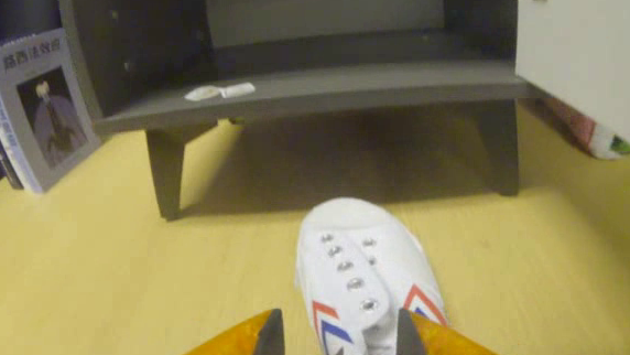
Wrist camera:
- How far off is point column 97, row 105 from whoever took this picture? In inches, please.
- The camera is 9.7 in from point column 97, row 105.
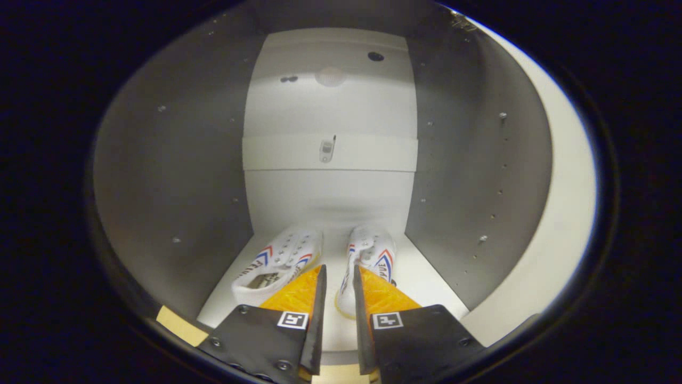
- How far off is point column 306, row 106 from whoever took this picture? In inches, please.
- The camera is 11.0 in from point column 306, row 106.
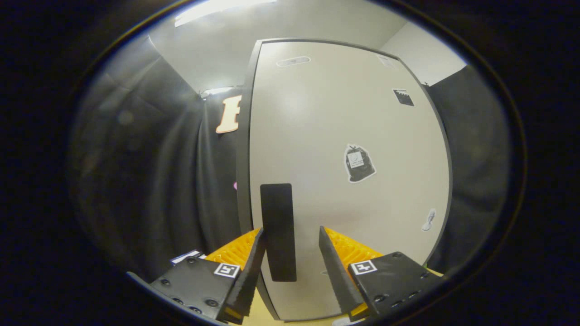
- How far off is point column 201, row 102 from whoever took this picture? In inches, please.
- The camera is 34.3 in from point column 201, row 102.
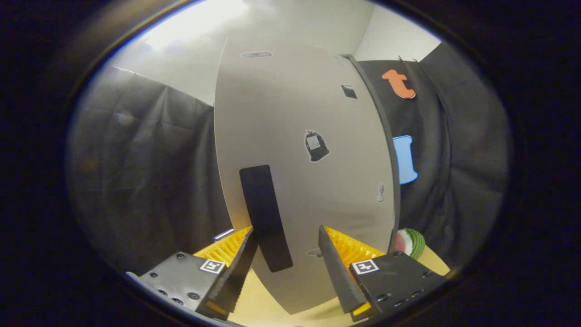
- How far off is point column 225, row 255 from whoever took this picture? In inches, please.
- The camera is 3.2 in from point column 225, row 255.
